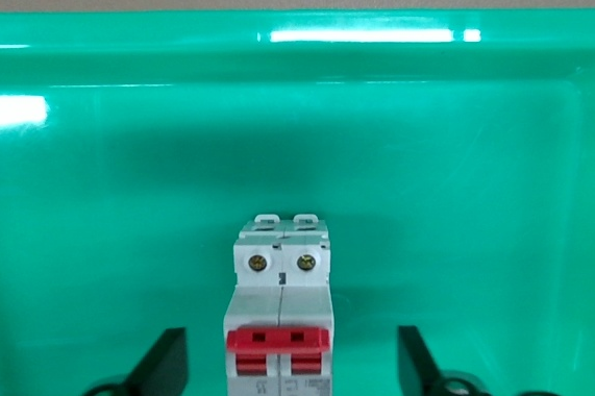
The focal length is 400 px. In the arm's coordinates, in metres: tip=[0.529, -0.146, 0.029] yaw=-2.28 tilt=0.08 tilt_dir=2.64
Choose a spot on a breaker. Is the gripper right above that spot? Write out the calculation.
Breaker: pixel (280, 340)
Going straight down, the gripper lands at: (291, 338)
Offset right in the image ~ -0.002 m
Offset up in the image ~ 0.019 m
Image right, in the arm's axes = (cos(yaw), sin(yaw)) = (cos(-2.28), sin(-2.28)) = (-0.651, -0.759)
Image up, in the arm's axes = (-sin(yaw), cos(yaw)) = (0.759, -0.651)
Move = offset right * image right + offset up * image up = -0.002 * (-0.651, -0.759) + 0.019 * (0.759, -0.651) = (0.016, -0.011) m
New position = tip + move = (0.529, -0.146) + (0.016, -0.011) = (0.545, -0.157) m
Distance to move = sqrt(0.016**2 + (-0.011)**2) = 0.019 m
Lined up (within 0.02 m)? 0.019 < 0.02, so yes
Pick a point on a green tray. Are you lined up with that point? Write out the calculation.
Green tray: pixel (317, 28)
Going straight down, the gripper lands at: (291, 338)
Offset right in the image ~ 0.012 m
Offset up in the image ~ 0.120 m
Image right, in the arm's axes = (cos(yaw), sin(yaw)) = (cos(-2.28), sin(-2.28)) = (-0.651, -0.759)
Image up, in the arm's axes = (-sin(yaw), cos(yaw)) = (0.759, -0.651)
Move = offset right * image right + offset up * image up = 0.012 * (-0.651, -0.759) + 0.120 * (0.759, -0.651) = (0.083, -0.087) m
New position = tip + move = (0.529, -0.146) + (0.083, -0.087) = (0.612, -0.233) m
Distance to move = sqrt(0.083**2 + (-0.087)**2) = 0.120 m
Lined up (within 0.02 m)? 0.120 >= 0.02, so no
